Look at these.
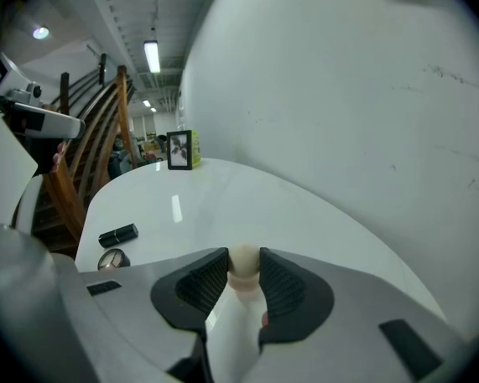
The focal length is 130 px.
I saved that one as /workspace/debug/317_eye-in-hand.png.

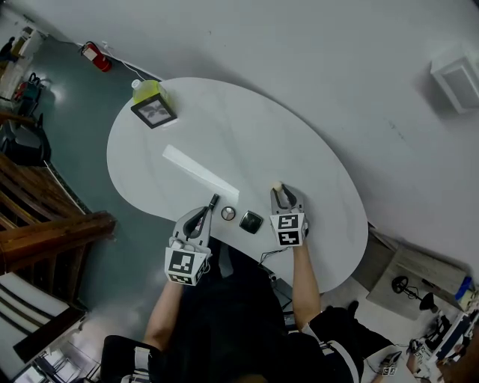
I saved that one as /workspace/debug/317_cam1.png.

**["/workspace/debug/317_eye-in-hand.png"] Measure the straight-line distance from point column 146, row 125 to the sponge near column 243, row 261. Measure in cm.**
Approx. 554 cm

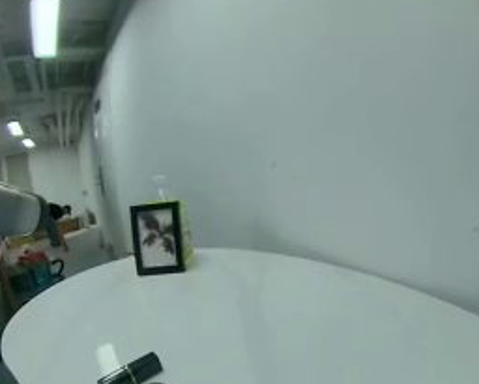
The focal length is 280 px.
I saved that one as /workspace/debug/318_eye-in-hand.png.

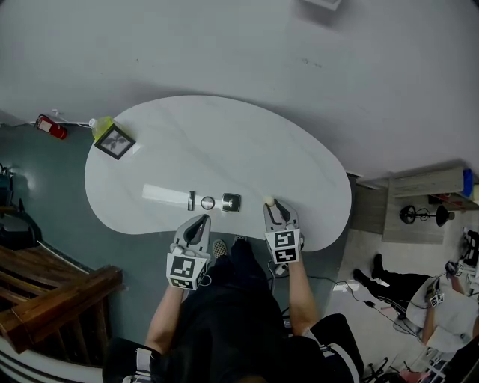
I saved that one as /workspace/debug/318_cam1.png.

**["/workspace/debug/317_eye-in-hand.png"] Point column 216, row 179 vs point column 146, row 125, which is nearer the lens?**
Point column 216, row 179

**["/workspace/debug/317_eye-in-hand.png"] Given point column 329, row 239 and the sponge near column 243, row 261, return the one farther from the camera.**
Point column 329, row 239

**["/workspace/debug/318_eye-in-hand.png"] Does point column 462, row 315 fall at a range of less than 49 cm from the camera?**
Yes

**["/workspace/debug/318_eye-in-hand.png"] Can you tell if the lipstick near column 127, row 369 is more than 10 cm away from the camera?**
Yes

